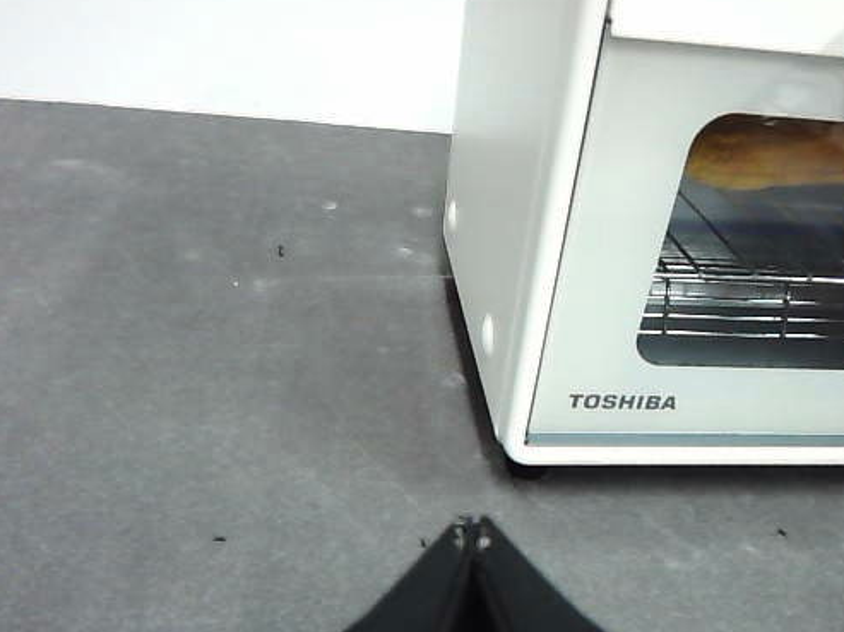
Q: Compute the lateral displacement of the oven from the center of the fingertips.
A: Right: 44 millimetres.
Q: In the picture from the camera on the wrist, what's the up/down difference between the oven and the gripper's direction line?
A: Up: 44 millimetres.
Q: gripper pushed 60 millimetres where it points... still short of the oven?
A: Yes.
